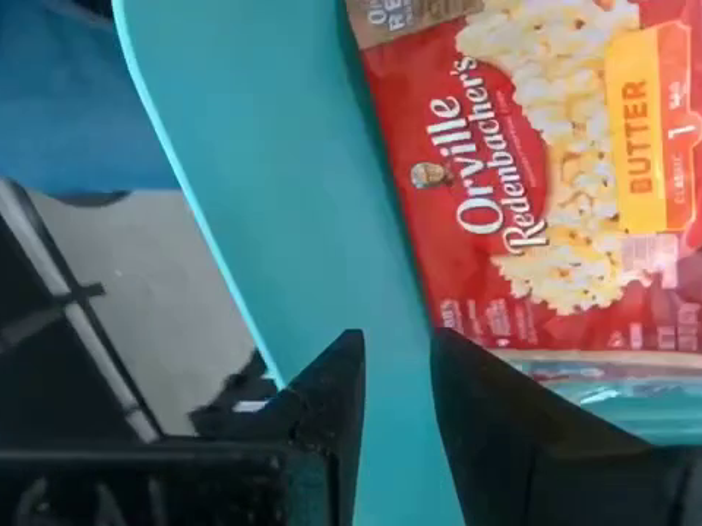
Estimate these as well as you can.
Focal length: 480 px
What left-right and up-down translation of the end effector aligns it with the picture-side packet at 566,174, leaving depth alone?
=> Needs 5.4 cm right and 3.2 cm up to point at the picture-side packet at 566,174.
If the hand keeps moving straight where it points, how far until the fingertips are level with the picture-side packet at 566,174?
=> The picture-side packet at 566,174 is 4.5 cm ahead.
